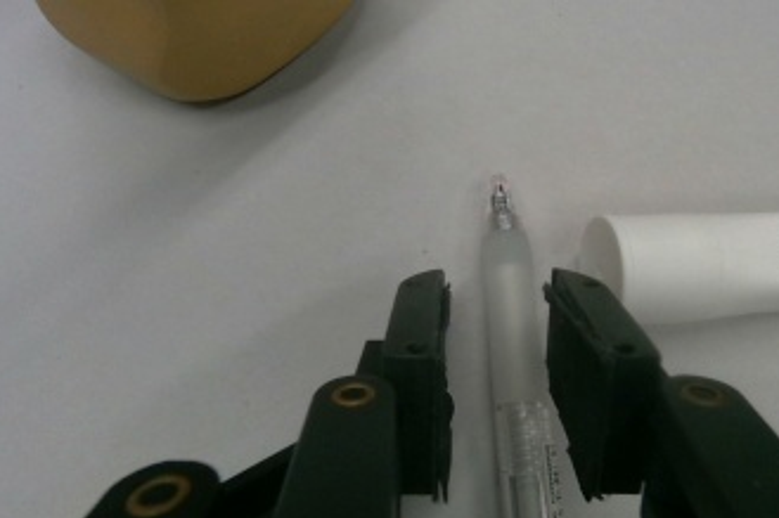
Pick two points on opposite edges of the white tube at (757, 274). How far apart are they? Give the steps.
Real size: about 2.1 cm
Edge pixels: (755, 213), (759, 312)
Apparent size = sqrt((759 - 755)^2 + (312 - 213)^2) = 99 px
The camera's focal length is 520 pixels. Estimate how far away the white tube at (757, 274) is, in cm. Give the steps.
Distance from the camera = focal length * real size / apparent size = 520 * 2.1 / 99 = 11.0 cm
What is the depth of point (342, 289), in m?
0.120
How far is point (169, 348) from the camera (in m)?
0.114
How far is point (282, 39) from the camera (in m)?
0.123
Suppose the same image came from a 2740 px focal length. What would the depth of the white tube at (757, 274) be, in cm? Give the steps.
Distance from the camera = focal length * real size / apparent size = 2740 * 2.1 / 99 = 58.1 cm
